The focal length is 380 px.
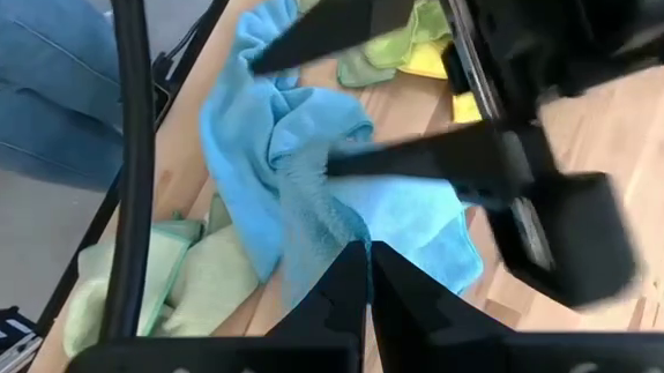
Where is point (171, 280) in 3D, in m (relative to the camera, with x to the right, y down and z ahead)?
(-0.168, 0.098, 0.391)

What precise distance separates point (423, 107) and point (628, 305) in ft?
0.983

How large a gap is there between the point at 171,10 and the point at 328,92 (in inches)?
10.75

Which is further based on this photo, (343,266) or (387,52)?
(387,52)

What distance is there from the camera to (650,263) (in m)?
0.383

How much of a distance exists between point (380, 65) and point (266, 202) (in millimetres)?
208

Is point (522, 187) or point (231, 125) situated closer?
point (522, 187)

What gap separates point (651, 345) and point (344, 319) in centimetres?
4.0

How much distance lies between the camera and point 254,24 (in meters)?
0.468

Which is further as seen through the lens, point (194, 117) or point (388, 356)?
point (194, 117)

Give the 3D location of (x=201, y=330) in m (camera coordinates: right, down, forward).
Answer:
(-0.135, 0.149, 0.384)

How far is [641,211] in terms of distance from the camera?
39.4 cm

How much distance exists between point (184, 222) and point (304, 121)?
0.189 metres

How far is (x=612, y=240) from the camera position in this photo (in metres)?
0.136

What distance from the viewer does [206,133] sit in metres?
0.439

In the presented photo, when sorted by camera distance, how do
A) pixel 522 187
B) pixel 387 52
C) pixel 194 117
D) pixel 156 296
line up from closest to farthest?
pixel 522 187 → pixel 156 296 → pixel 387 52 → pixel 194 117

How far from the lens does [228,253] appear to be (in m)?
0.401

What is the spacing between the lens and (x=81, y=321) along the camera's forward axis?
38.3cm

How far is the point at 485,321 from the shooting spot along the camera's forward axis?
0.202ft

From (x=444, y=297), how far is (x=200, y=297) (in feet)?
1.188

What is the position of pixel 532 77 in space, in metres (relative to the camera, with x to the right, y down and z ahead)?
(0.076, -0.041, 0.142)

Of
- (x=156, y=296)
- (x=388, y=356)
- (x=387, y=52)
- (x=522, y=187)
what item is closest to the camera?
(x=388, y=356)

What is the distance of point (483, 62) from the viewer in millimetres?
142
